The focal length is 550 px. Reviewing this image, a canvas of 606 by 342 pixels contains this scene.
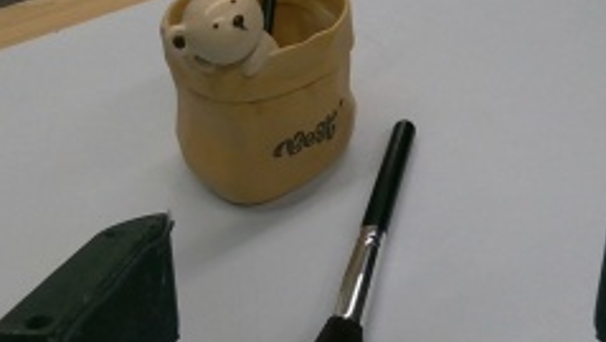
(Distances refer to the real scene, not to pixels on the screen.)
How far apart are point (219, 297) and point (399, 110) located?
142mm

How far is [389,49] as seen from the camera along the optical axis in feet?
1.112

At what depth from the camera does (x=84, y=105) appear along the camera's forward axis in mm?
318

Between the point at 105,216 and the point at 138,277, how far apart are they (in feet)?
0.624

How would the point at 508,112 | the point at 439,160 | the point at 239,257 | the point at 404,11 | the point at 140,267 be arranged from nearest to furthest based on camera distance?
the point at 140,267 → the point at 239,257 → the point at 439,160 → the point at 508,112 → the point at 404,11

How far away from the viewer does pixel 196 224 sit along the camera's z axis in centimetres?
25.2

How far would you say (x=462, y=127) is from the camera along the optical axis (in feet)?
0.939

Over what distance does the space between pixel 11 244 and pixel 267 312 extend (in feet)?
0.408

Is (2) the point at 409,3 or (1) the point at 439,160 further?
(2) the point at 409,3

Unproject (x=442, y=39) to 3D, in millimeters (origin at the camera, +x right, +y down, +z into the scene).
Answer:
(87, -81, 343)

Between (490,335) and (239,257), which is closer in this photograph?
(490,335)

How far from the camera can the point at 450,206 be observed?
25.0 centimetres

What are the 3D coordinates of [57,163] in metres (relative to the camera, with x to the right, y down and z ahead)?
(-0.124, -0.003, 0.287)

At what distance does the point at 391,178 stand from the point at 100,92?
18.0cm

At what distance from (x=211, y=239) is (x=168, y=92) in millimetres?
112

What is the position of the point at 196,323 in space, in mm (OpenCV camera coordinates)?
(-42, 61, 217)

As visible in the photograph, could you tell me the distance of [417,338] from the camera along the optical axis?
0.206 metres

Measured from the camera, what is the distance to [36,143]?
299mm

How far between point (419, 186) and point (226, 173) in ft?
0.297

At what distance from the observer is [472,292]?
0.715ft

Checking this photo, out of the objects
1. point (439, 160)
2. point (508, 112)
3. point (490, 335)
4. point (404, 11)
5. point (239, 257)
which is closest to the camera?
point (490, 335)

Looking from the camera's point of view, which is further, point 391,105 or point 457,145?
point 391,105

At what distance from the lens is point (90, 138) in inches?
11.74
